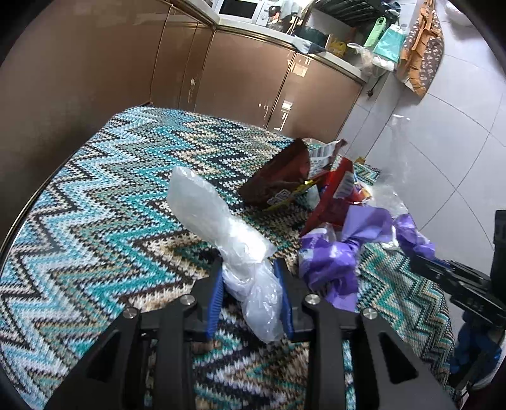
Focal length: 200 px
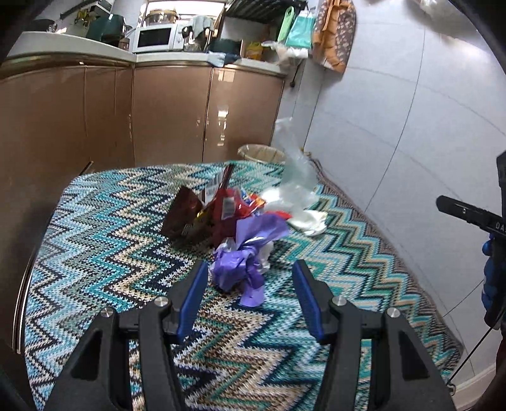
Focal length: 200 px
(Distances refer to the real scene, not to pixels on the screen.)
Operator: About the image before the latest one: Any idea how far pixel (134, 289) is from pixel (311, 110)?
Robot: Around 1.196 metres
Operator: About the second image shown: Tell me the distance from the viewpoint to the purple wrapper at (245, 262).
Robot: Around 0.177 metres
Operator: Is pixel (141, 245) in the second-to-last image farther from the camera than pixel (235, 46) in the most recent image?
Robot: No
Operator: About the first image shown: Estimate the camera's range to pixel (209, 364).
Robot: Around 0.088 metres
